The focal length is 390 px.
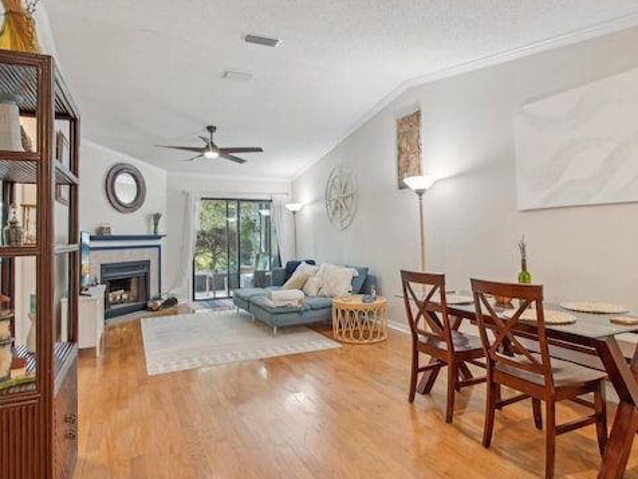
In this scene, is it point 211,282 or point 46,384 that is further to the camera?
point 211,282

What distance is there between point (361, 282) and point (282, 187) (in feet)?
13.3

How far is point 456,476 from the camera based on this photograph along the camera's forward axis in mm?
1945

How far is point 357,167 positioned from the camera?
5.95m

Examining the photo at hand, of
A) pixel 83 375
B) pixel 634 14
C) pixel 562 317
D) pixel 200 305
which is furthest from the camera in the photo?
pixel 200 305

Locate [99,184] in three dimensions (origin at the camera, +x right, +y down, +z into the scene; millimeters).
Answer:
(-3445, -859, 6071)

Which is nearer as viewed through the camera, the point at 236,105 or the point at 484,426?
the point at 484,426

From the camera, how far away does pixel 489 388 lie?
2243 millimetres

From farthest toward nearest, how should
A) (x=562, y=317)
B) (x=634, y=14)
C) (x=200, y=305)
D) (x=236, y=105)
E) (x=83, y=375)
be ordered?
(x=200, y=305)
(x=236, y=105)
(x=83, y=375)
(x=634, y=14)
(x=562, y=317)

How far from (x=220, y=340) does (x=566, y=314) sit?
360 centimetres

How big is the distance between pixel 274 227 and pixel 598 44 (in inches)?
255

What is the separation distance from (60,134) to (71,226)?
4.21 ft

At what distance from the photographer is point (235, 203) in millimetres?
8319

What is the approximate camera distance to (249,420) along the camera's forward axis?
258 centimetres

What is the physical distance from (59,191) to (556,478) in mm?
3703

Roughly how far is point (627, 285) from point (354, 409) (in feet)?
6.94

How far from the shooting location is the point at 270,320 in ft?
15.6

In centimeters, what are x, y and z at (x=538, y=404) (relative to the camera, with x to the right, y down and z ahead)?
(139, 105, 243)

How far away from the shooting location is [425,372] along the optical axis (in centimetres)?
315

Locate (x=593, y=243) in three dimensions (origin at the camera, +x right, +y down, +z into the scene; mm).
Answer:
(2061, 32, 2915)

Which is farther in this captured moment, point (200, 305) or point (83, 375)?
point (200, 305)

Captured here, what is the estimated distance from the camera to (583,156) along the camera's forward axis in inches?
116

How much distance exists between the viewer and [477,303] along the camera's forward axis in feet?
7.40
